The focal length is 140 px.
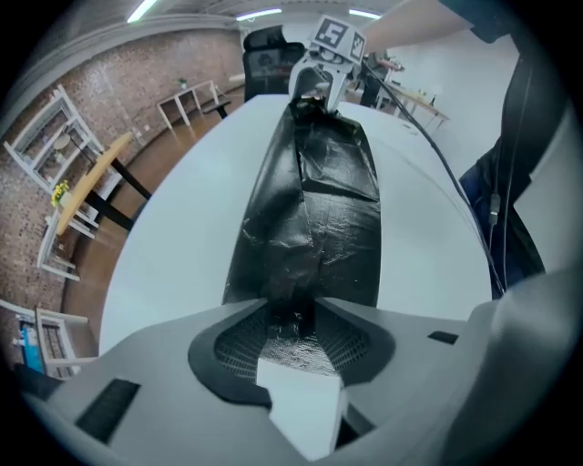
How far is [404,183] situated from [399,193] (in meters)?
0.03

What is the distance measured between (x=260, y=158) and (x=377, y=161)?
0.20 meters

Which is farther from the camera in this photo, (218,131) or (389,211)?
(218,131)

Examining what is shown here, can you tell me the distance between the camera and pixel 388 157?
211 mm

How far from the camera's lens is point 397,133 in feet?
0.86

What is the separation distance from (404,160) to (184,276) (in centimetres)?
40.5

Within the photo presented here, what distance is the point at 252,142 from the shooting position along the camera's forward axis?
0.23 meters

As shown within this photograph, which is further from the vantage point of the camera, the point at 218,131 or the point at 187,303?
the point at 218,131

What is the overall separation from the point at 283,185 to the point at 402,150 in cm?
29.5

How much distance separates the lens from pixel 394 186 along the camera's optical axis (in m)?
0.18

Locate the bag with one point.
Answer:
(314,218)

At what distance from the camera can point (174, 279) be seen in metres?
0.12

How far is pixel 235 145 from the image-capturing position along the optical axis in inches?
8.87

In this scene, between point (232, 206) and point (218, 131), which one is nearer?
point (232, 206)

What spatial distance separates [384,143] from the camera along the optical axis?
0.761ft

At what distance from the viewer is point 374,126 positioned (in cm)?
26.6

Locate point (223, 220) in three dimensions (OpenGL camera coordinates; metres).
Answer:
(-0.078, 0.012, -0.155)

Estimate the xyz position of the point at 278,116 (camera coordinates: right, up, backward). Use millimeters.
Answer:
(-26, 274, -276)
